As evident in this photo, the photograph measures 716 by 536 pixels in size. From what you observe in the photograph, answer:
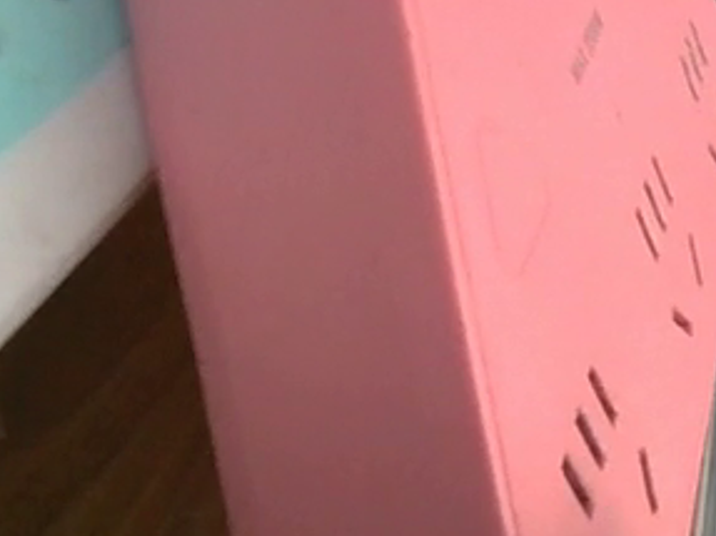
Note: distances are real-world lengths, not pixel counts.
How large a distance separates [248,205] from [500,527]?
3.5 cm

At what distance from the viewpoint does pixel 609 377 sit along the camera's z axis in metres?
0.103

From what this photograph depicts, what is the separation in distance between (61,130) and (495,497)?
1.93 inches

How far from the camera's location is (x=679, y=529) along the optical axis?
0.112 metres

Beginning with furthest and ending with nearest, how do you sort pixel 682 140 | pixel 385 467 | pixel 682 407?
1. pixel 682 140
2. pixel 682 407
3. pixel 385 467

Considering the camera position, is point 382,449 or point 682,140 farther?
point 682,140

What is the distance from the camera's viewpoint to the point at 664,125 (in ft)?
0.444

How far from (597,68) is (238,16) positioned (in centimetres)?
4.8

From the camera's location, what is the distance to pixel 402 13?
8.2 centimetres

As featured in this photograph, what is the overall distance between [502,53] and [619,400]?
0.039 m

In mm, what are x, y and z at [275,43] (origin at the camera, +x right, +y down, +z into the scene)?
(-7, -19, 86)

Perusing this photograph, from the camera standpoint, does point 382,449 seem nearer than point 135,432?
Yes

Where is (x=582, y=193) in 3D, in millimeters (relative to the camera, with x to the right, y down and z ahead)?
(25, -8, 106)

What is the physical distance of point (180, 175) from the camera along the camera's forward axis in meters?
0.091

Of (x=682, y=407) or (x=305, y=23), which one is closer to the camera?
(x=305, y=23)

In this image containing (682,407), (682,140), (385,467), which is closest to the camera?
(385,467)

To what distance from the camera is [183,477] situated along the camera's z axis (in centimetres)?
13.2

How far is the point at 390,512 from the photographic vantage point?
0.266 feet

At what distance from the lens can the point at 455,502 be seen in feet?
0.260

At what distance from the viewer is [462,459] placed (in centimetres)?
7.9

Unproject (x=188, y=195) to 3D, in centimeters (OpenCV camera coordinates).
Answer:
(-1.5, -0.6, 9.1)

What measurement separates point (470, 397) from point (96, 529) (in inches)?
2.37

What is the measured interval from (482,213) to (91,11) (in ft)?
0.134
